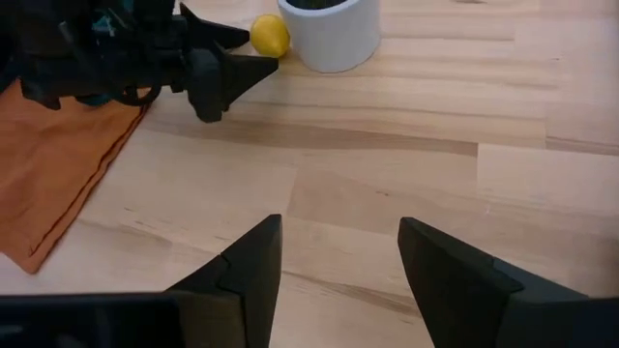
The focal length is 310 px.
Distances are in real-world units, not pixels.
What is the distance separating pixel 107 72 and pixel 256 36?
148 millimetres

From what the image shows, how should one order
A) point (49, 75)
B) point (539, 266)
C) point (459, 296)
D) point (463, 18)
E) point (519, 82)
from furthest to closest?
point (463, 18), point (519, 82), point (49, 75), point (539, 266), point (459, 296)

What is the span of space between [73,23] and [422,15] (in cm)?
31.5

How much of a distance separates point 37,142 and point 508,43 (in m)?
0.54

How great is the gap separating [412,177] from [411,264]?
0.18 metres

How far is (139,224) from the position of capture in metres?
0.32

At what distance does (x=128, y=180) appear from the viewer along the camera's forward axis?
0.34 metres

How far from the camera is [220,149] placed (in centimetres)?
32.9

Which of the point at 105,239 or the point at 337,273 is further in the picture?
the point at 105,239

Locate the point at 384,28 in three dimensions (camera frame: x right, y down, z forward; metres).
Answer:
(0.084, -0.161, 0.338)

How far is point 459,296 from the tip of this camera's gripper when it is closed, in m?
0.04

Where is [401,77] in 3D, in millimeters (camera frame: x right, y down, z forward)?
(94, -99, 310)

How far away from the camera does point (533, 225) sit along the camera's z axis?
23.4 centimetres

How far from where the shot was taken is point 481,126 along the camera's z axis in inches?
10.75

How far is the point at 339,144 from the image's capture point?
0.30 meters

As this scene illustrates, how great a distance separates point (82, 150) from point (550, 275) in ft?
1.55

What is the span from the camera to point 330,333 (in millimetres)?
239

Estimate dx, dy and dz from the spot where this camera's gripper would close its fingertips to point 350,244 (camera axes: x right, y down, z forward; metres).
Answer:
(0.026, 0.037, 0.152)

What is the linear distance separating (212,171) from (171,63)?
108 millimetres

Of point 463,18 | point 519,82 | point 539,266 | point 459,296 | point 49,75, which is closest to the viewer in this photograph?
point 459,296

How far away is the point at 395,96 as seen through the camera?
30.4cm

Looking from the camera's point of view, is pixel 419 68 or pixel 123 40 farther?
pixel 419 68

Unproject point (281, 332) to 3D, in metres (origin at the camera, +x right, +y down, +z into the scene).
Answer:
(-0.020, 0.122, 0.248)

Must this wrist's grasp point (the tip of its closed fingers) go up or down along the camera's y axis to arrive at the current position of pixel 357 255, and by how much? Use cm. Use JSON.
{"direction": "down", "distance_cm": 4.5}

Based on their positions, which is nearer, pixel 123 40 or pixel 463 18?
pixel 123 40

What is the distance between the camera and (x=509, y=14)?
30.8 cm

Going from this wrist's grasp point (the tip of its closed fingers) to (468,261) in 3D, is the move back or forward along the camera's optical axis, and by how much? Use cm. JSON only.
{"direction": "back", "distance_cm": 3.6}
